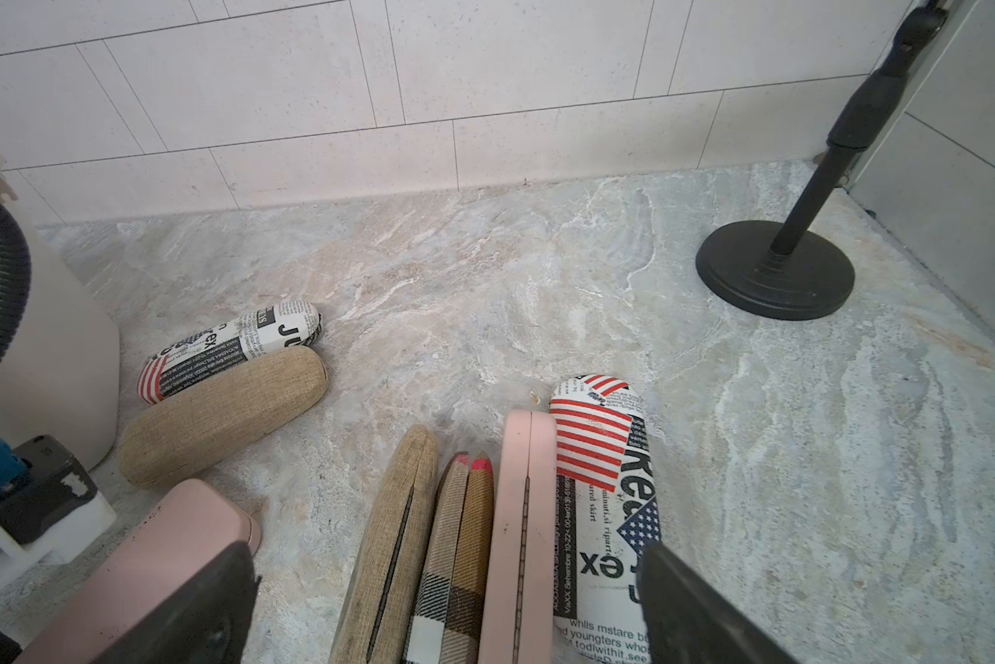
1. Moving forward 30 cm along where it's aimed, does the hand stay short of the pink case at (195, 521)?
no
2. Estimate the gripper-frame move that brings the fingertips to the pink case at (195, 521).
163 mm to the left; 131 mm down; 118 mm forward
